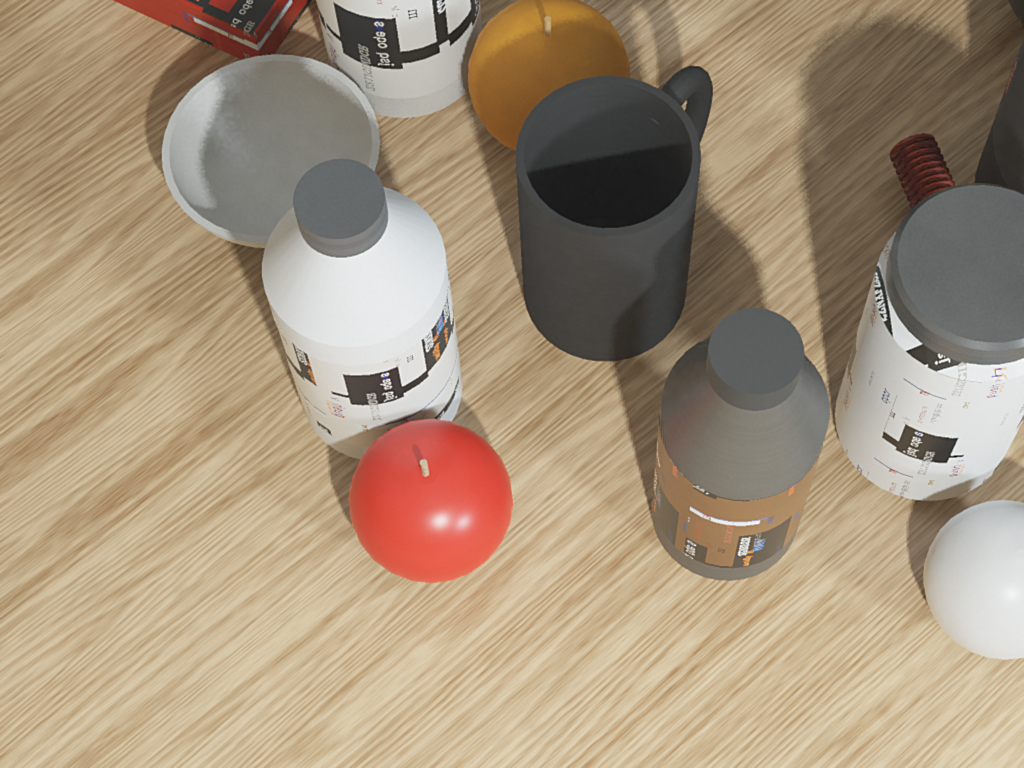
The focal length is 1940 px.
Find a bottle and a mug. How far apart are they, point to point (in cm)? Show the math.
Bottle: at (362, 307), depth ≈ 65.0 cm
Mug: at (610, 181), depth ≈ 76.2 cm
Gap across the image ≈ 10.4 cm
Depth gap = 76.2 − 65.0 = 11.2 cm
Total distance = √(gap across the image² + depth gap²) = √(10.4² + 11.2²) = 15.3 cm
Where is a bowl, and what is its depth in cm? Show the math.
Position in the image: (261, 141)
Opposite edges: (177, 202), (351, 81)
Span in the image = √((351 − 177)² + (202 − 81)²) = 212 px
Actual span ≈ 8.7 cm
Distance = focal length × actual span ÷ span in the image = 1940 × 8.7 ÷ 212 = 79.6 cm
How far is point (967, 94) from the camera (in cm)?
81.2
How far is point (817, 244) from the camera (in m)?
0.786
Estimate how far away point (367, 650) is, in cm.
72.2
